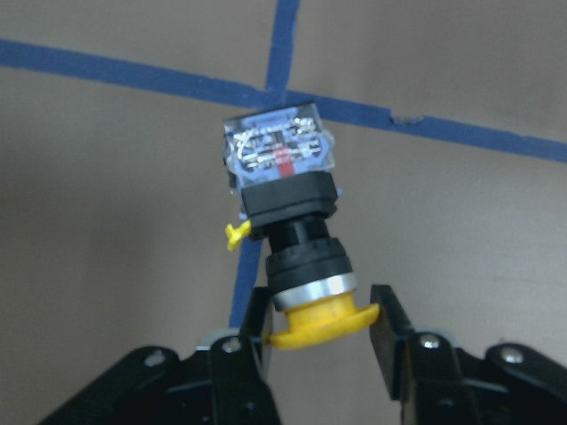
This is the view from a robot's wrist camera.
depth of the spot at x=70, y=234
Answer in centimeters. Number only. 18.0
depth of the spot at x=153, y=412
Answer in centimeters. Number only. 10.0
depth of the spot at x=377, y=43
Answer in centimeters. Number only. 18.2
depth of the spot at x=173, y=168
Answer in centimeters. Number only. 18.0
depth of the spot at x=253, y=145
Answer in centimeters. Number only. 13.8
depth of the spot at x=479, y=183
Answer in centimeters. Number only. 20.7
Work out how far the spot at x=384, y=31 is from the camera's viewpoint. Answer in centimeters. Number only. 18.2
